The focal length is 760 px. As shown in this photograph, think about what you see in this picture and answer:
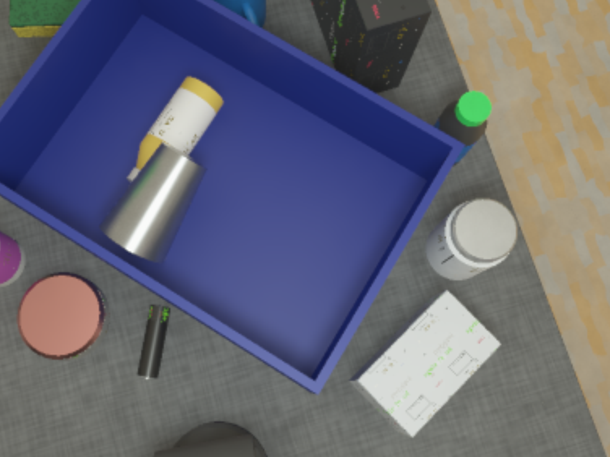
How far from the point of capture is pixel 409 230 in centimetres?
67.8

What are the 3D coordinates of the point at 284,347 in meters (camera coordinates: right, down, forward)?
(-0.021, 0.120, 0.769)

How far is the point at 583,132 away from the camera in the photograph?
1768 millimetres

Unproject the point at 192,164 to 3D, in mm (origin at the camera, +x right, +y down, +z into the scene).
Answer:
(-106, -61, 711)

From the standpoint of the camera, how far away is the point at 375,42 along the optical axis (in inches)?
27.11

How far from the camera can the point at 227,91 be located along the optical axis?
2.689 ft

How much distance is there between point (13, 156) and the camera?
29.24 inches

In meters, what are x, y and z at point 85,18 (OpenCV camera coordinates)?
(-0.212, -0.203, 0.718)

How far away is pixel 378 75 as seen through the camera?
0.775 metres

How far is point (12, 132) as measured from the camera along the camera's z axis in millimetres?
712

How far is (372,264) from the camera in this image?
789 millimetres

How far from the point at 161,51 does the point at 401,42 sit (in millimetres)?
275

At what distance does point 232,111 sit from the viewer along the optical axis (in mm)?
815
